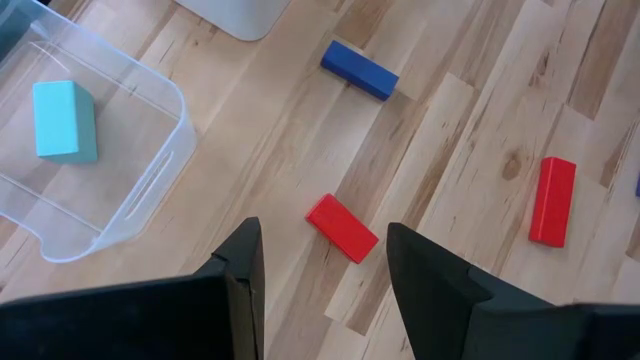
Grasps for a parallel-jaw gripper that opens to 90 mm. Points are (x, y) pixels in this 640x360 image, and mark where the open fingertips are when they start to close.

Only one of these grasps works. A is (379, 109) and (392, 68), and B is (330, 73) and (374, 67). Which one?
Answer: A

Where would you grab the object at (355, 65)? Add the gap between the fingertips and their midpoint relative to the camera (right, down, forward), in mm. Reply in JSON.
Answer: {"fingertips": [[347, 92], [367, 54]], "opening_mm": 47, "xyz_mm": [36, -111, 327]}

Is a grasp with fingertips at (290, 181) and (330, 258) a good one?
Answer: No

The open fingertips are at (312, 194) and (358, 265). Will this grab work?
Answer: Yes

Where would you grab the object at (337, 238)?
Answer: [[320, 248], [356, 207]]

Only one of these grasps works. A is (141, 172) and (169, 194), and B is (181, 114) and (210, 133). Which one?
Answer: A

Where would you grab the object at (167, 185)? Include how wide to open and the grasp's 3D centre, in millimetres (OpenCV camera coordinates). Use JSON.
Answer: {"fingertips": [[141, 172], [172, 190]], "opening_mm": 28, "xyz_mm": [-128, -1, 250]}

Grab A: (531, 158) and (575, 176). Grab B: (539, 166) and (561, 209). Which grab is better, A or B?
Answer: A

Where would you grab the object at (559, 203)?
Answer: [[519, 201], [576, 202]]

